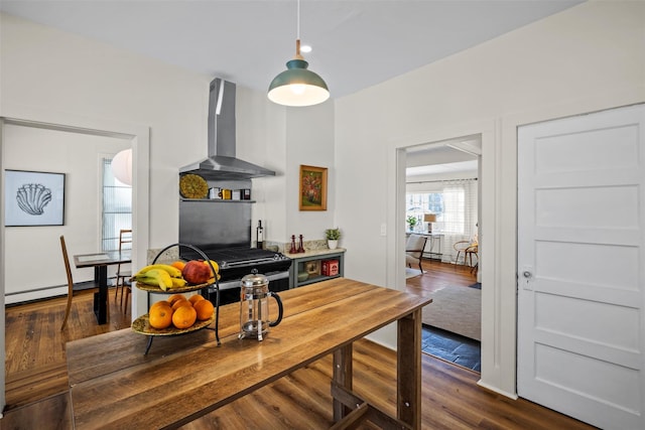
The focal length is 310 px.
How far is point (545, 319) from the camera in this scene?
2178 millimetres

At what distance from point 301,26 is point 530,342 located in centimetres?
278

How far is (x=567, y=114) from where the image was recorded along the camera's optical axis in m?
2.05

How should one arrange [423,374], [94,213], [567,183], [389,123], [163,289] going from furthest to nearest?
[94,213] → [389,123] → [423,374] → [567,183] → [163,289]

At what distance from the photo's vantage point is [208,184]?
3320 millimetres

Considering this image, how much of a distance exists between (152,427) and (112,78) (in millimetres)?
2708

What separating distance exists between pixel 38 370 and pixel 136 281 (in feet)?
8.45

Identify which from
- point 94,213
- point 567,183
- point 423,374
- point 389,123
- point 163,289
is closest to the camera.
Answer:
point 163,289

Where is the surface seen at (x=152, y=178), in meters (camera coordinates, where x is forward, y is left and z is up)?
(2.74, 1.49, 0.32)

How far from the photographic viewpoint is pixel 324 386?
2477mm

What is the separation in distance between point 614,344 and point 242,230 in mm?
3196

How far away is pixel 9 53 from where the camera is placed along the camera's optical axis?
6.88ft

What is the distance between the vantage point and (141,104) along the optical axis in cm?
266

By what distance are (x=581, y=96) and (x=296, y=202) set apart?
2.54 m

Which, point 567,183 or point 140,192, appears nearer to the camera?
point 567,183

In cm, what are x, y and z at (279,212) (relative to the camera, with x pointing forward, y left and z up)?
(350, 48, 2)

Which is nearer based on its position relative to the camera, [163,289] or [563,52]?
[163,289]

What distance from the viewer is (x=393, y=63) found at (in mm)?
2795

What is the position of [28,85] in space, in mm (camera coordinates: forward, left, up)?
(2164, 2036, 901)

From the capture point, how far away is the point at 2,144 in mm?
2154

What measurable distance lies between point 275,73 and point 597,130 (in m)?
2.51

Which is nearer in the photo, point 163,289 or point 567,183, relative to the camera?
point 163,289

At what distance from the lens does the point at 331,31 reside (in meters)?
2.27
